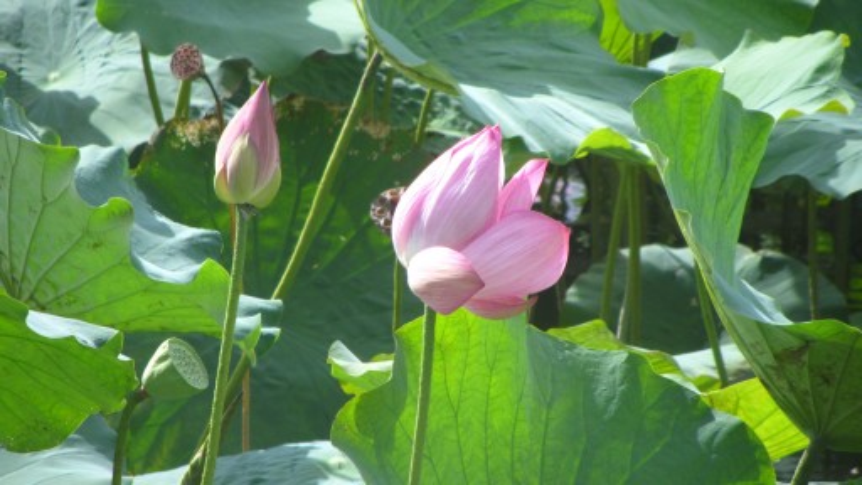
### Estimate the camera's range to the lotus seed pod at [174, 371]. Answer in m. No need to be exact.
~2.32 metres.

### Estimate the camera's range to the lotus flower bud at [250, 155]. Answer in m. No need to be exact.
~2.18 metres.

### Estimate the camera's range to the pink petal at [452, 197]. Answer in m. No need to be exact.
~2.07 metres.

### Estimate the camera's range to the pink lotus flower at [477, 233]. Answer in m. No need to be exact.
~2.07 metres.

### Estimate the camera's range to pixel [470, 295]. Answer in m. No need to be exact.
~2.00 metres.

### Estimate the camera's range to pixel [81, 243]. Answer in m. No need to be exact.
~2.65 metres.

